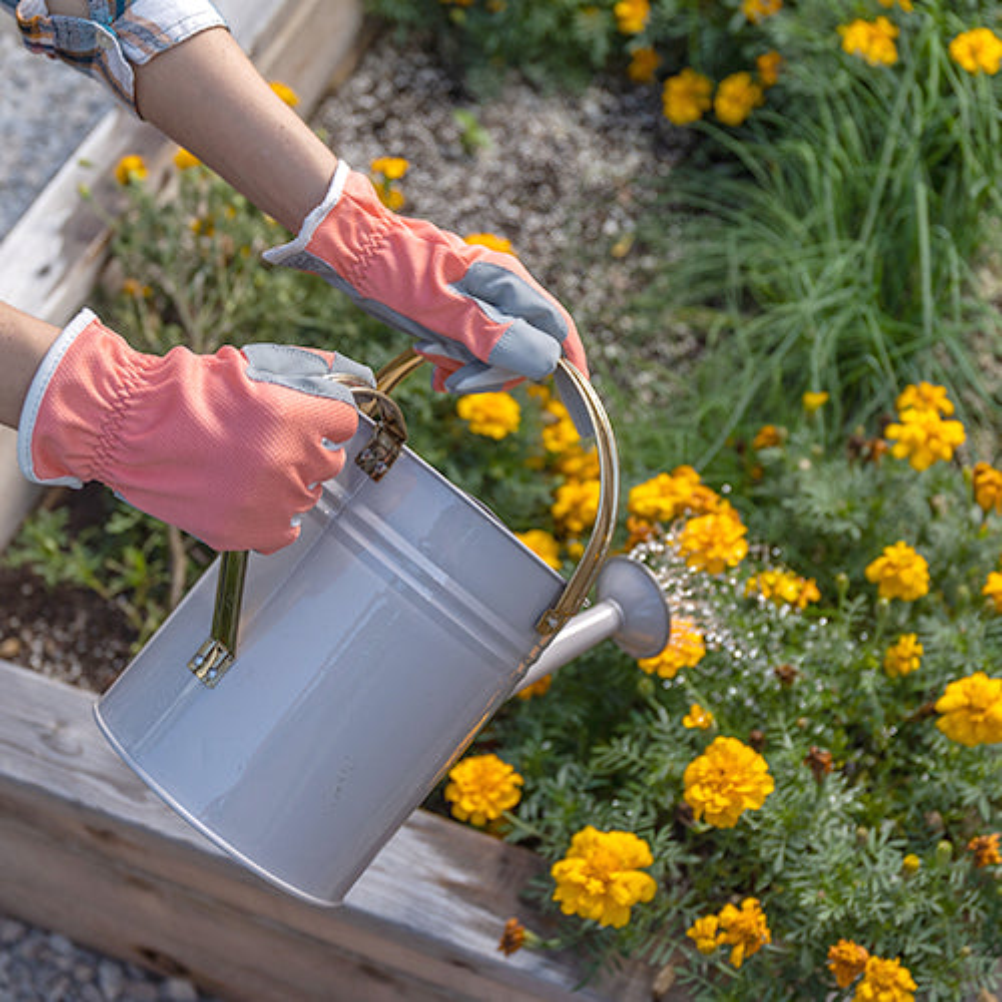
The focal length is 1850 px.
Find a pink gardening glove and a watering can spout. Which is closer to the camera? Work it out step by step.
Pink gardening glove: at (191, 431), depth ≈ 92.6 cm
Watering can spout: at (612, 620), depth ≈ 115.3 cm
Compare the depths: 92.6 < 115.3
Answer: pink gardening glove
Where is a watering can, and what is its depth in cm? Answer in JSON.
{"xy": [363, 654], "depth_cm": 97.2}
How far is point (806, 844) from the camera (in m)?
1.188
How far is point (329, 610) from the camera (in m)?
0.973
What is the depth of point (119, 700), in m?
1.013
